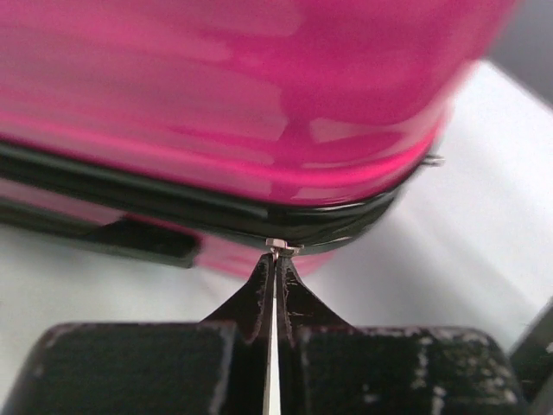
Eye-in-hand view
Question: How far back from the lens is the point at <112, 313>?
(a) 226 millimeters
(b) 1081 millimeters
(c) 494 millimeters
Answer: a

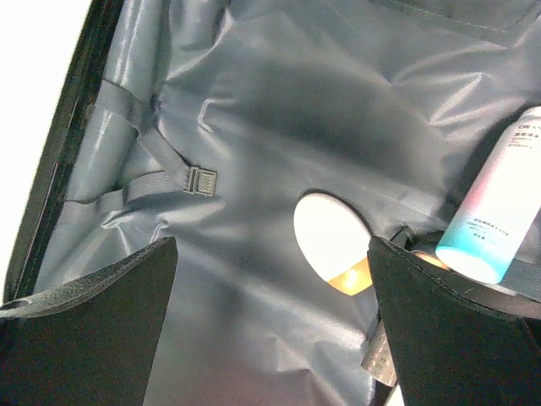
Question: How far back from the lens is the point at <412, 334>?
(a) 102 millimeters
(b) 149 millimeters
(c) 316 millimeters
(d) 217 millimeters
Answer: a

